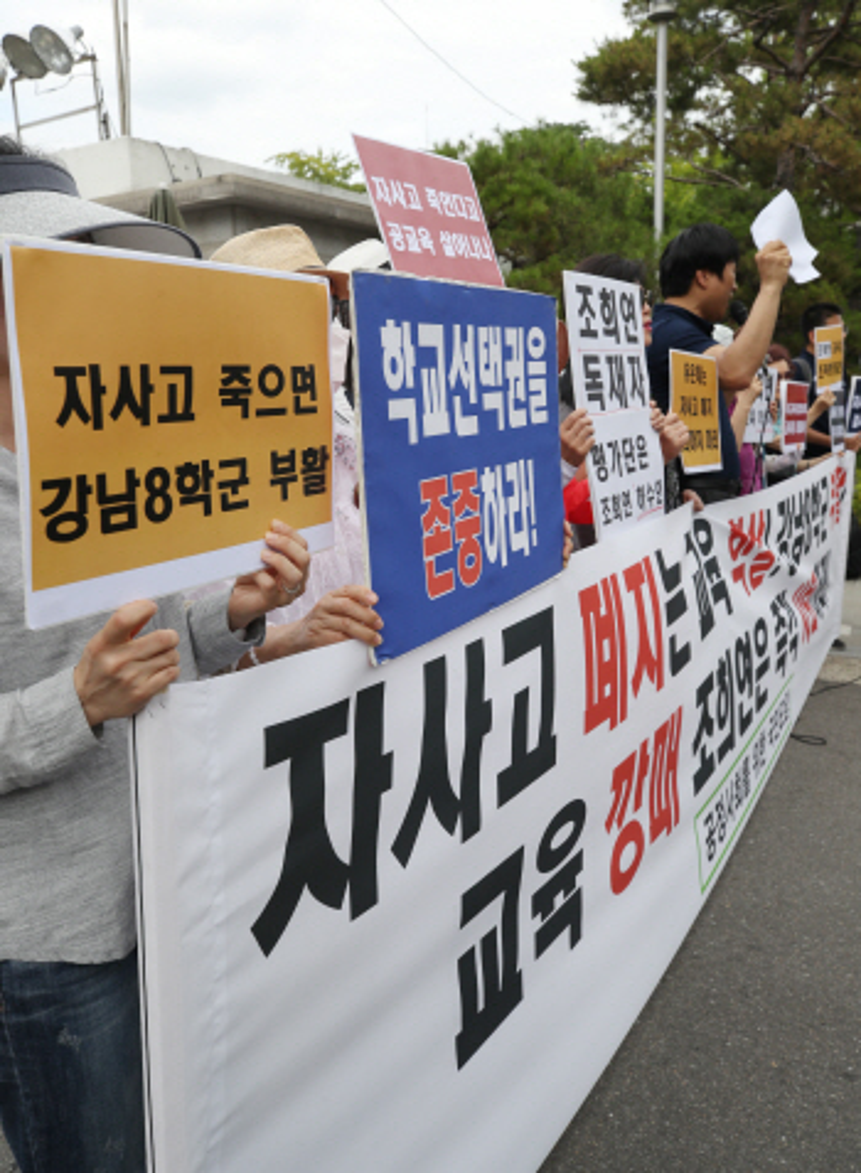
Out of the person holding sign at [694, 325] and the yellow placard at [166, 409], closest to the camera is the yellow placard.
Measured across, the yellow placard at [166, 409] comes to 0.41 m.
